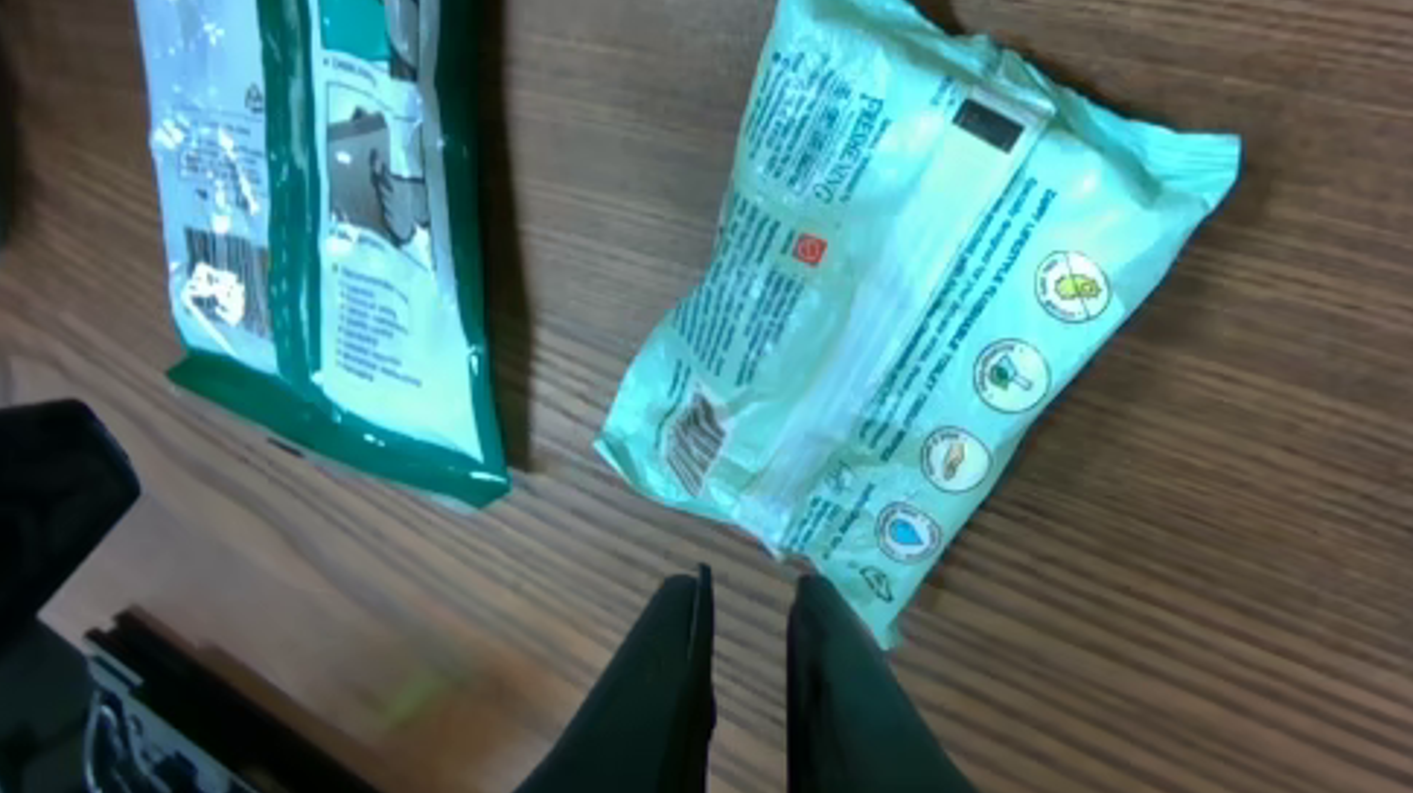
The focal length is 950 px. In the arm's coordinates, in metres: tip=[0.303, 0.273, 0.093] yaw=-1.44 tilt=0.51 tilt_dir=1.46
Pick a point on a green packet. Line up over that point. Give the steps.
Green packet: pixel (962, 217)
Spot straight below the gripper: (975, 350)
Gap right in the picture ≈ -0.004 m
Gap up in the picture ≈ 0.024 m
Picture right, in the arm's axes = (cos(yaw), sin(yaw)) = (cos(-1.44), sin(-1.44)) = (0.130, -0.991)
Picture up, in the arm's axes = (-sin(yaw), cos(yaw)) = (0.991, 0.130)
Move = gap right * picture right + gap up * picture up = -0.004 * (0.130, -0.991) + 0.024 * (0.991, 0.130) = (0.023, 0.007) m
Goal = tip + move = (0.303, 0.273) + (0.023, 0.007) = (0.326, 0.280) m
Distance to move = sqrt(0.023^2 + 0.007^2) = 0.024 m
Lined up before the move (within 0.02 m)? 0.024 >= 0.02, so no
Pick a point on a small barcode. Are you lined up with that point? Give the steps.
Small barcode: pixel (694, 430)
Spot straight below the gripper: (975, 350)
Gap right in the picture ≈ -0.058 m
Gap up in the picture ≈ -0.031 m
Picture right, in the arm's axes = (cos(yaw), sin(yaw)) = (cos(-1.44), sin(-1.44)) = (0.130, -0.991)
Picture up, in the arm's axes = (-sin(yaw), cos(yaw)) = (0.991, 0.130)
Move = gap right * picture right + gap up * picture up = -0.058 * (0.130, -0.991) + (-0.031) * (0.991, 0.130) = (-0.038, 0.053) m
Goal = tip + move = (0.303, 0.273) + (-0.038, 0.053) = (0.265, 0.326) m
Distance to move = sqrt((-0.038)^2 + 0.053^2) = 0.065 m
Lined up (within 0.02 m)? 0.065 >= 0.02, so no
